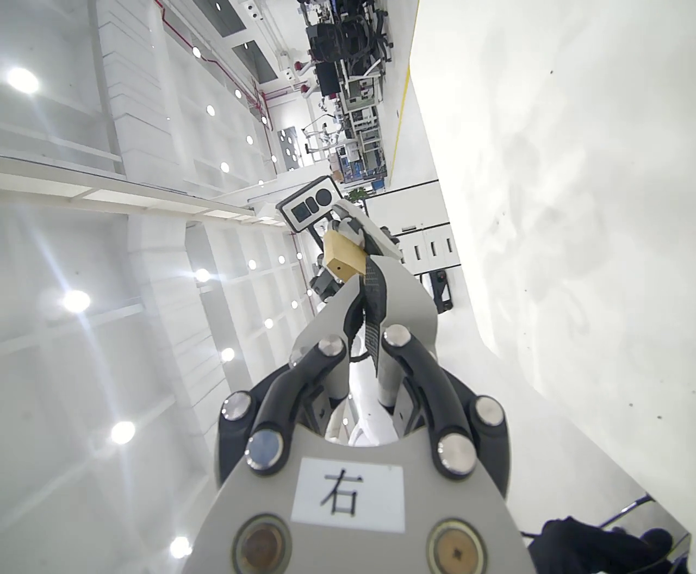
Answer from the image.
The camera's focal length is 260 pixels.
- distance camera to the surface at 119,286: 286 cm
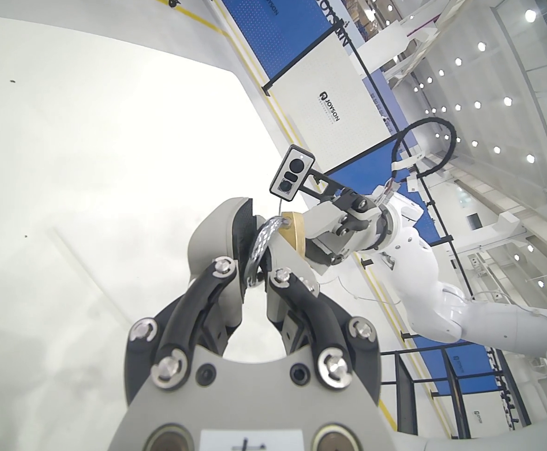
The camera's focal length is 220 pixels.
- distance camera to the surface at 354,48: 233 cm
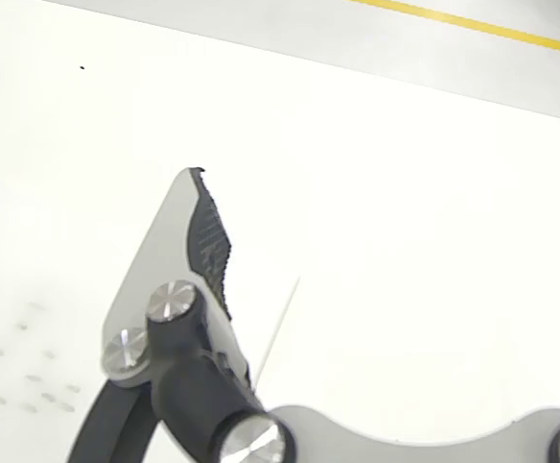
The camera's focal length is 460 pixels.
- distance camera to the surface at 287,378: 30 cm
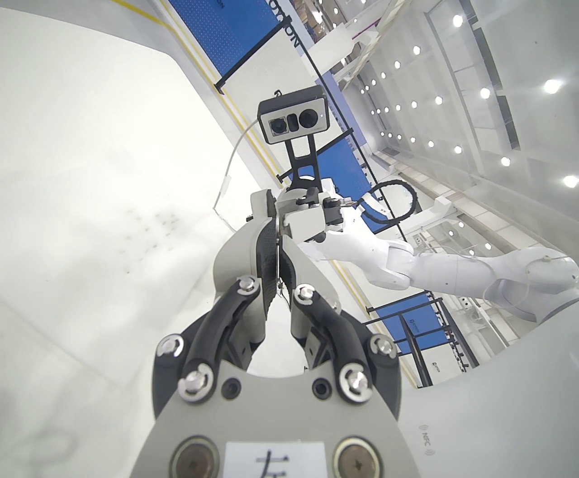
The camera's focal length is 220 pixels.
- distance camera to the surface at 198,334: 7 cm
